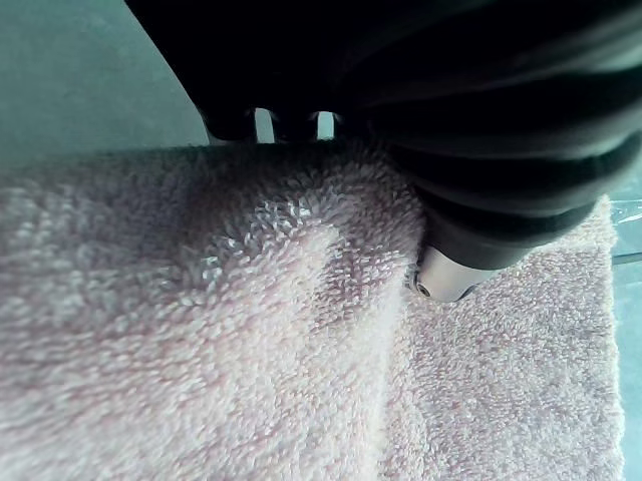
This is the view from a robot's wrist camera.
When you look at this picture and think about how far things are from the camera, which would you say is nearer, point (64, 325) or point (403, 394)?

Point (64, 325) is nearer.

Which of point (115, 372) and point (567, 260) is the camera farther from?

Looks like point (567, 260).

Report the point-to-point distance between the cloth seen at (252, 351) and point (154, 428). Report lengths in centimetres. Round it.

About 3 centimeters apart.

What distance is point (70, 398) from the camera at? Report lengths in centimetres. Round it.

The depth is 7 centimeters.

